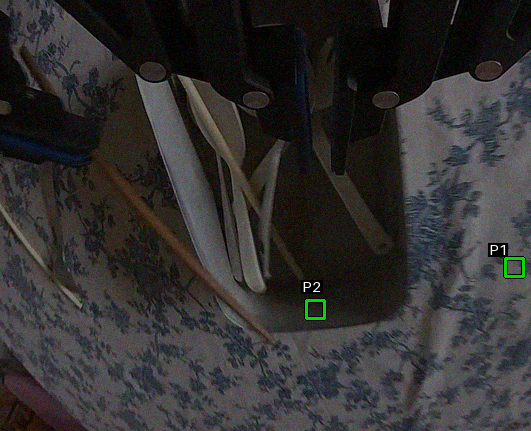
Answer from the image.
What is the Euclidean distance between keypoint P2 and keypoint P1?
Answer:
0.175 m
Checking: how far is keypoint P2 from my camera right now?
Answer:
0.224 m
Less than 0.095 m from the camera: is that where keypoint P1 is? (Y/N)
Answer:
N
